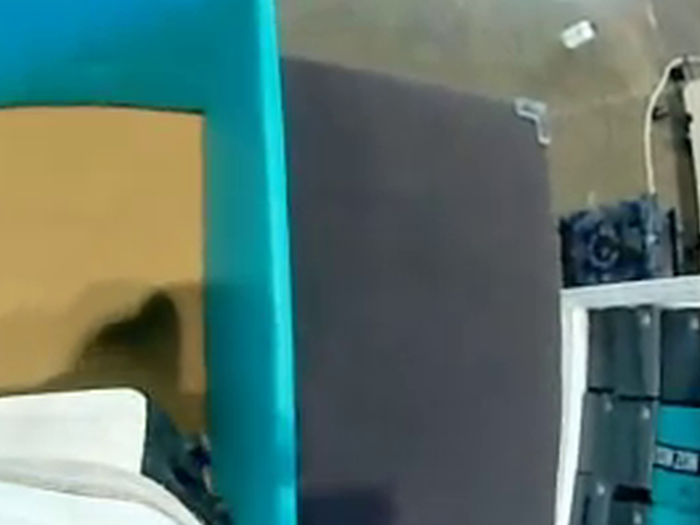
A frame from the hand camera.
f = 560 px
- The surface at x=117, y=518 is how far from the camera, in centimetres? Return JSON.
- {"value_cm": 7.1}
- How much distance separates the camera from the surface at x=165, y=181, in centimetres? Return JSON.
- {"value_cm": 34.8}
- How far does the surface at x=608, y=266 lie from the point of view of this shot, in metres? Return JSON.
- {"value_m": 1.382}
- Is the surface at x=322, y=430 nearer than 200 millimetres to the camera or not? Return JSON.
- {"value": false}
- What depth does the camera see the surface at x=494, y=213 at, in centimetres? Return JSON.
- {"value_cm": 47.1}
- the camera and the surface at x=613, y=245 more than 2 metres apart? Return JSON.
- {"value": false}
